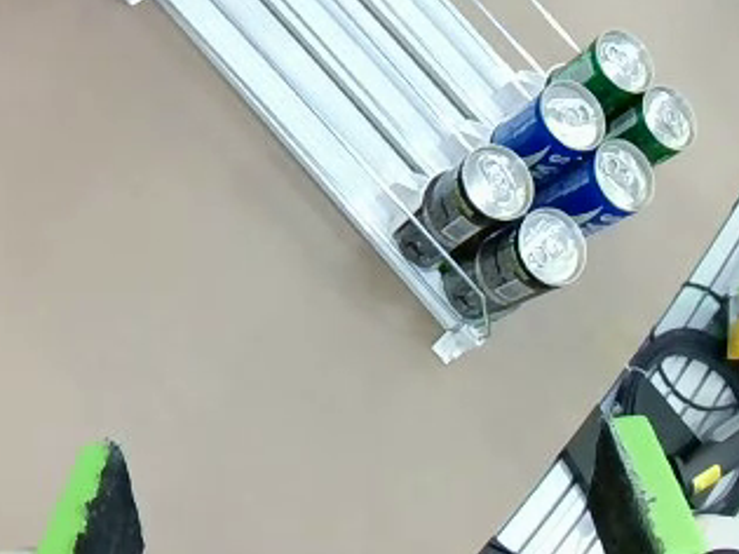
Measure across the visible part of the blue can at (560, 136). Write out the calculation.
Physical span ~ 5.2 cm
Edge pixels: (530, 102), (581, 161)
Span in the image = sqrt((581 - 530)**2 + (161 - 102)**2) = 78 px
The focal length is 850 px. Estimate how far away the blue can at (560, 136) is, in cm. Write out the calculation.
Depth = focal length * physical span / span in the image = 850 * 5.2 / 78 = 56.7 cm
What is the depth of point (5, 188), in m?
0.560
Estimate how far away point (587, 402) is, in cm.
64.6
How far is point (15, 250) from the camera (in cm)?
55.0
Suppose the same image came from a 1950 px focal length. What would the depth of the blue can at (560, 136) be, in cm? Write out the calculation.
Depth = focal length * physical span / span in the image = 1950 * 5.2 / 78 = 130.0 cm
